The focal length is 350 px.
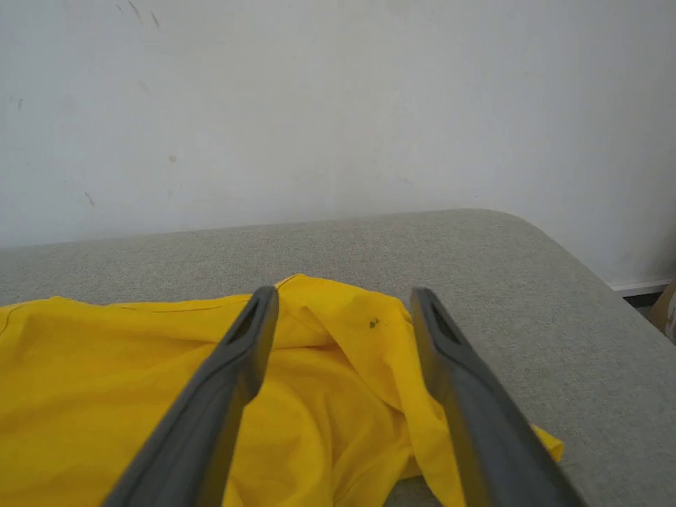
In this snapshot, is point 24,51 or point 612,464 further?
point 24,51

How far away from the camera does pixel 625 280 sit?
0.69 metres

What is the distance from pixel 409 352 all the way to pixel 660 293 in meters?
0.83

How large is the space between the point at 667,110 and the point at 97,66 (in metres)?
0.75

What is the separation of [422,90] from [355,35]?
10.4 cm

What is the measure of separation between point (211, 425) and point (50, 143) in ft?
1.67

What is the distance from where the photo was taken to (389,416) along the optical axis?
0.18m

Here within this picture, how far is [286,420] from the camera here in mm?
175

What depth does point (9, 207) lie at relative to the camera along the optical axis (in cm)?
45.9

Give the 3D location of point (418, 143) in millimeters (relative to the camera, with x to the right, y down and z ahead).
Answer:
(109, -150, 470)

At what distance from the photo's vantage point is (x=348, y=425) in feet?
0.59

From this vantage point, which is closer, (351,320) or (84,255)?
(351,320)

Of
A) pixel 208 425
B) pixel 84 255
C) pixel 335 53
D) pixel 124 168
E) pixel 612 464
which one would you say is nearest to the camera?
pixel 208 425

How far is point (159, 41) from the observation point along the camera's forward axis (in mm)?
370

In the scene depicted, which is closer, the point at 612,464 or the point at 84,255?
the point at 612,464

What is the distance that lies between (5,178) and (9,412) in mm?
401

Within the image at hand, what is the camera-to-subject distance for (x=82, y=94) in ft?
1.28

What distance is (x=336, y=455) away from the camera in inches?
6.46

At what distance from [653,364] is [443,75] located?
362mm

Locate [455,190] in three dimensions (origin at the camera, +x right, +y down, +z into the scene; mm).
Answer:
(176, -95, 520)

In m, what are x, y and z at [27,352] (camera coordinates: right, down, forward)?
(-0.188, 0.060, 0.208)

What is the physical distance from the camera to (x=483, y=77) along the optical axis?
426mm

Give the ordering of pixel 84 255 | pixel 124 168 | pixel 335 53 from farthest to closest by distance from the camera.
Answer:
pixel 124 168, pixel 335 53, pixel 84 255
